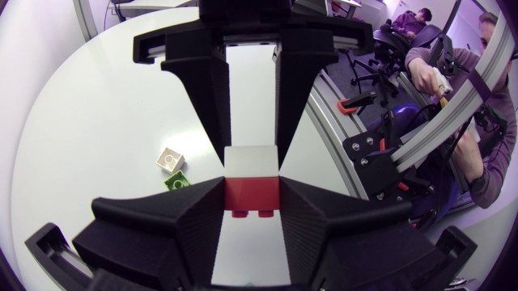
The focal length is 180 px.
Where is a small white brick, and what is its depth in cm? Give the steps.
Position in the image: (251, 161)
Edge pixels: (225, 162), (277, 161)
Size in pixels = √((277 - 225)² + (162 - 161)²) = 52 px
True size ≈ 3.2 cm
Depth = focal length · true size / size in pixels = 180 · 3.2 / 52 = 11.1 cm
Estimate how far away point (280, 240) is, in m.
0.219
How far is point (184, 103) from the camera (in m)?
0.331
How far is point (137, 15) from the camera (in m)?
0.905
